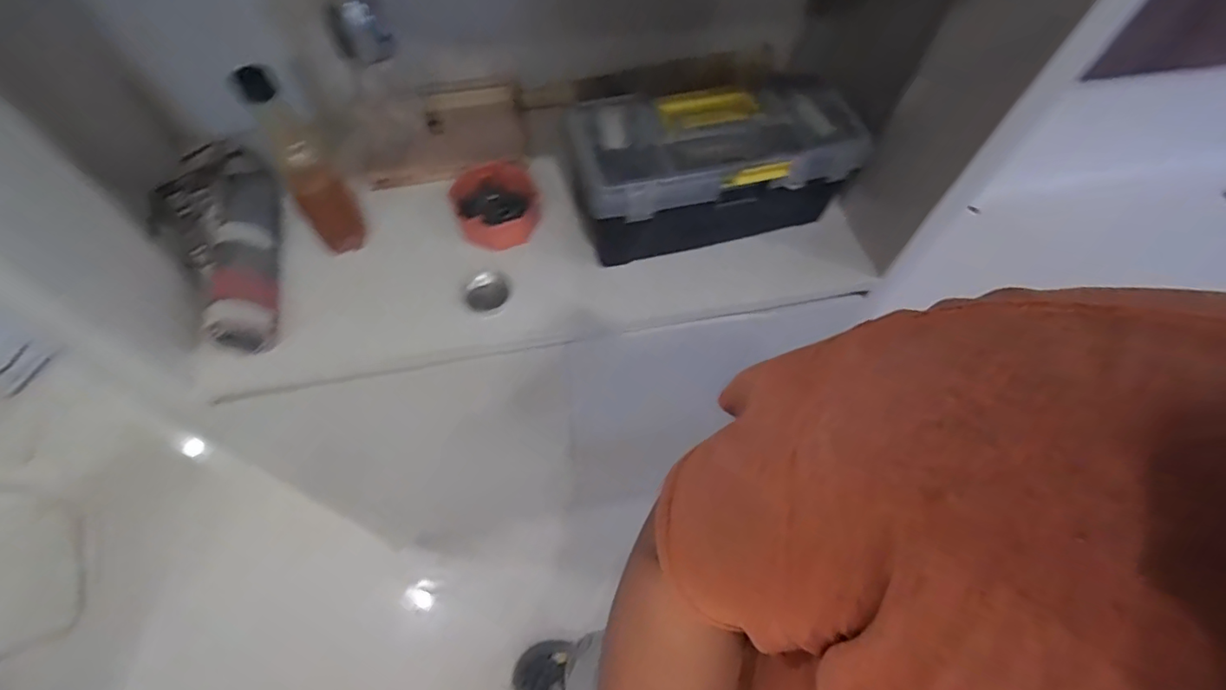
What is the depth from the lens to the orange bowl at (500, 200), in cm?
65.5
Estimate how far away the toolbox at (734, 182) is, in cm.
62.6
